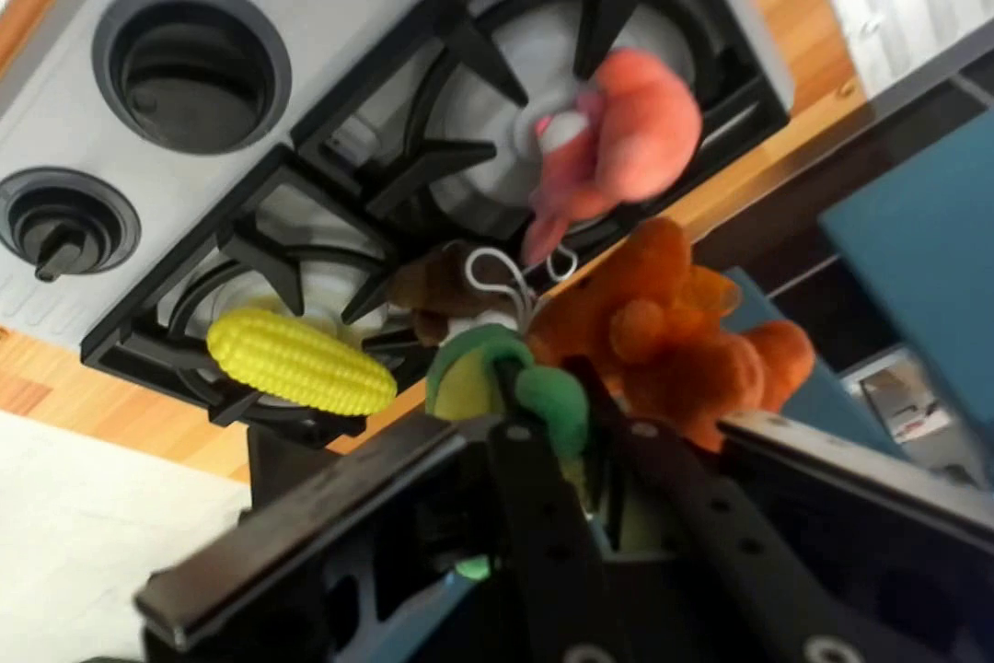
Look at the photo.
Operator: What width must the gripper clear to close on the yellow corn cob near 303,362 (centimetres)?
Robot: 3.4 centimetres
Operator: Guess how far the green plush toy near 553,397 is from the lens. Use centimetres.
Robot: Somewhere near 14.0 centimetres.
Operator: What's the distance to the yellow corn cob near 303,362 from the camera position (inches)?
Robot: Its depth is about 11.2 inches.
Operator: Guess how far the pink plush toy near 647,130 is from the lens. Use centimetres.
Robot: Close to 20.6 centimetres.
